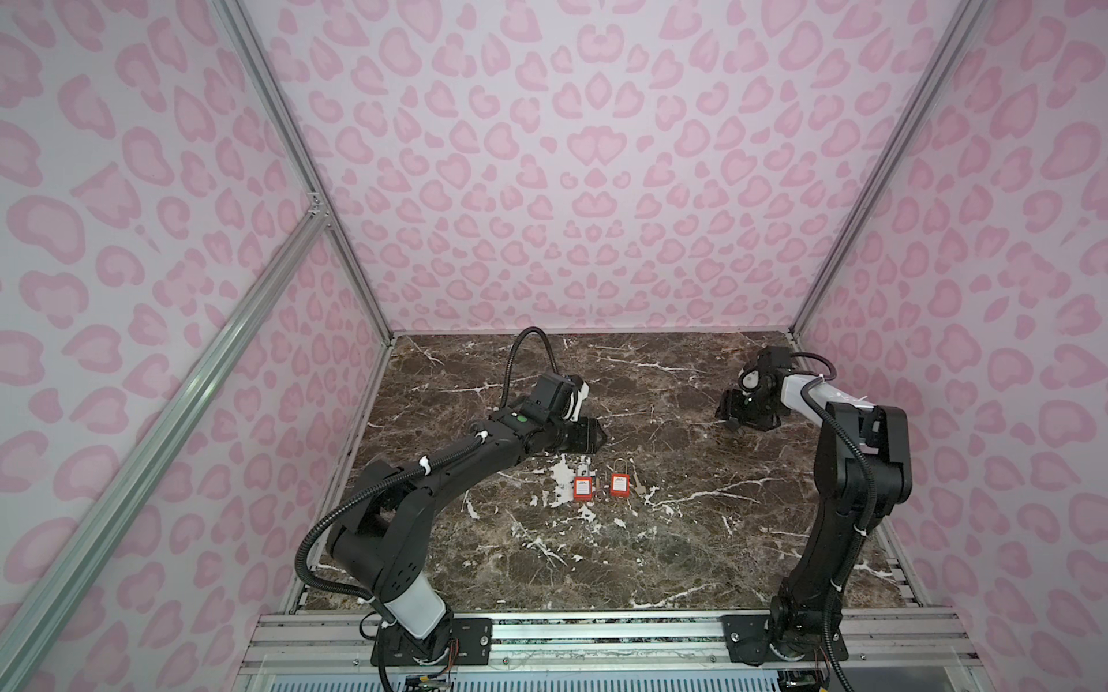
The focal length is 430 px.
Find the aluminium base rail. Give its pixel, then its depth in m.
(619, 644), 0.759 m
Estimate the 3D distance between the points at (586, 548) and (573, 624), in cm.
13.2
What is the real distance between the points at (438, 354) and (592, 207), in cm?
56.6
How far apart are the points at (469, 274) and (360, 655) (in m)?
0.834
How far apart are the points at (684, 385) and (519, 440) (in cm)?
61.6
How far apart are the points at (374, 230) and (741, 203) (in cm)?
85.5
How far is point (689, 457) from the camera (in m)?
0.976
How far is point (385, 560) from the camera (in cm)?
44.9
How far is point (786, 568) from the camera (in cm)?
82.7
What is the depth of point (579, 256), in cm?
108.5
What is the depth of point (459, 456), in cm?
54.1
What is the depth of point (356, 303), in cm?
112.9
